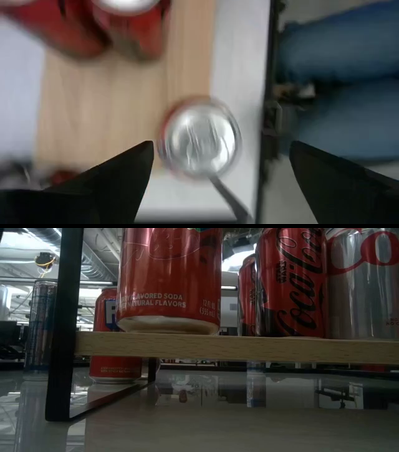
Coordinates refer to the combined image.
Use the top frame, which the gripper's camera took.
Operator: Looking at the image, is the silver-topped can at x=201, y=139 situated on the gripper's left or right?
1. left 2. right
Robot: 1
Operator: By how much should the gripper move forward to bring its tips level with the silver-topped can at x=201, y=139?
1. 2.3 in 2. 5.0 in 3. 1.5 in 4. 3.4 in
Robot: 2
